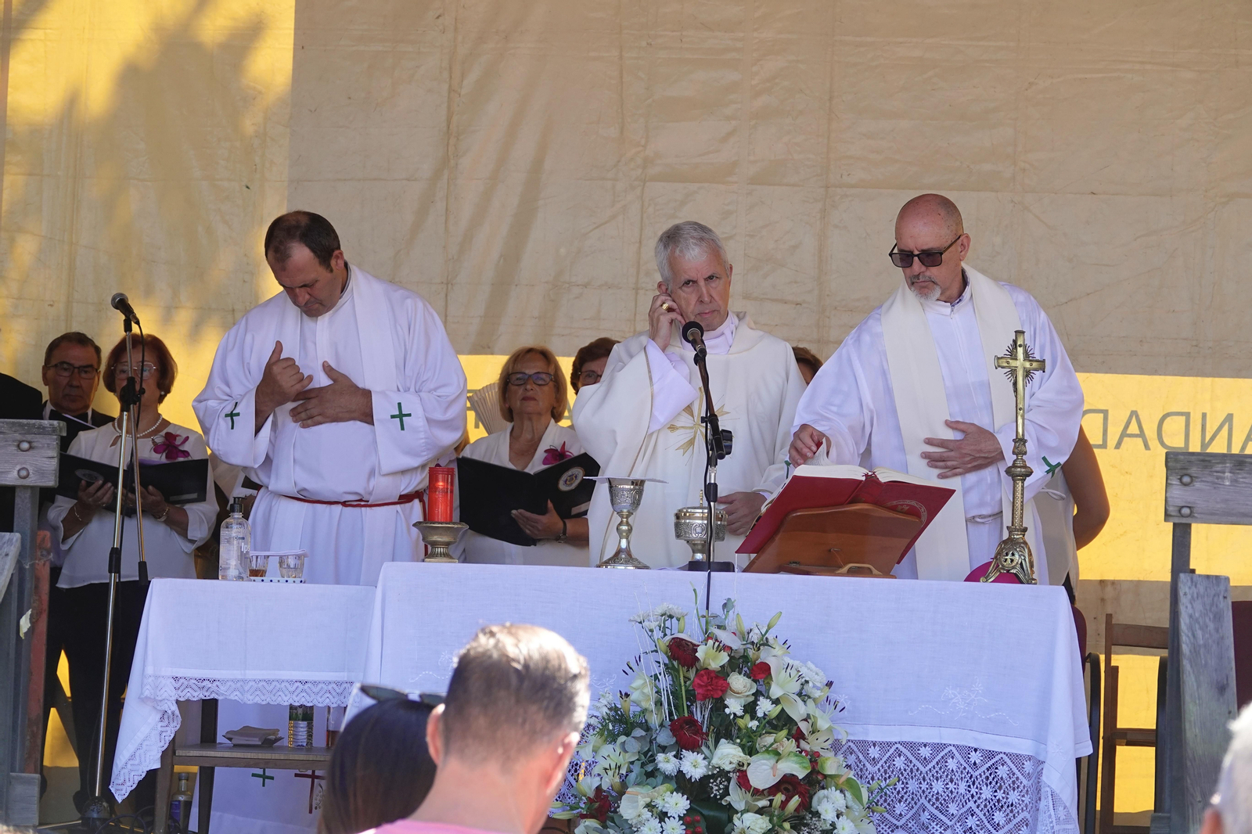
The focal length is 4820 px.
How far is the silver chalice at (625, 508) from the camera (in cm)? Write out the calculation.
Edges: (626, 477), (623, 568)
Real size ≈ 20.9 cm
Size in the image = √((626 − 623)² + (568 − 477)²) = 91 px
Distance = focal length × real size / size in the image = 4820 × 20.9 / 91 = 1107.0 cm
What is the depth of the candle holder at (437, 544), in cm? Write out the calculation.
Edges: (412, 525), (467, 526)
Real size ≈ 12.7 cm
Size in the image = √((467 − 412)² + (526 − 525)²) = 55 px
Distance = focal length × real size / size in the image = 4820 × 12.7 / 55 = 1113.0 cm
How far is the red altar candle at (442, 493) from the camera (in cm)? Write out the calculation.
Edges: (441, 465), (439, 522)
Real size ≈ 13.0 cm
Size in the image = √((441 − 439)² + (522 − 465)²) = 57 px
Distance = focal length × real size / size in the image = 4820 × 13.0 / 57 = 1099.3 cm
